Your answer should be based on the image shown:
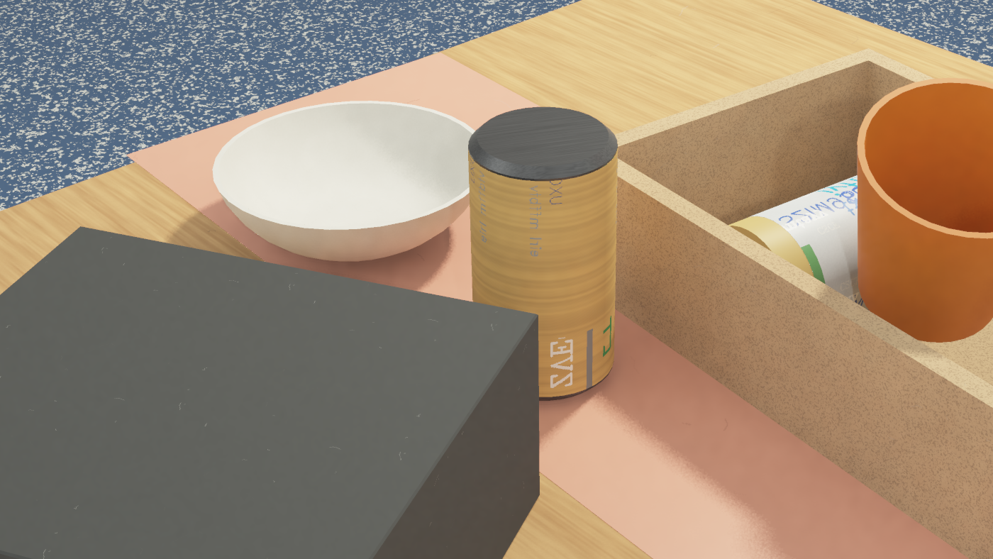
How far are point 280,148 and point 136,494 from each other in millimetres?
397

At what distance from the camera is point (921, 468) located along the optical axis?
2.385 feet

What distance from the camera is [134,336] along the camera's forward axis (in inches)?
27.65

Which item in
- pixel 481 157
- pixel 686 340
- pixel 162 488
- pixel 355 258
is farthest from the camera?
pixel 355 258

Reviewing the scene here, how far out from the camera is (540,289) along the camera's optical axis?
2.570 ft

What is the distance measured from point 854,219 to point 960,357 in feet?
0.273

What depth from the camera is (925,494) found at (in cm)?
73.0

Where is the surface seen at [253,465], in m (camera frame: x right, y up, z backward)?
(-0.086, -0.066, -0.630)

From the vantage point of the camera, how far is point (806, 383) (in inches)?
30.46

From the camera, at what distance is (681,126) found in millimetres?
893

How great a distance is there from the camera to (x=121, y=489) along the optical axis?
61.9 cm

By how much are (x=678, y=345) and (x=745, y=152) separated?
133 mm

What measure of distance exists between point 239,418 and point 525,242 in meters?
0.173

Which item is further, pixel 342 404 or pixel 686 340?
pixel 686 340

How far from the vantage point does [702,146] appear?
35.74 inches

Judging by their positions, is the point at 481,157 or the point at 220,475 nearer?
the point at 220,475

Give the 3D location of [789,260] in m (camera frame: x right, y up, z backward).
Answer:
(0.133, 0.009, -0.808)
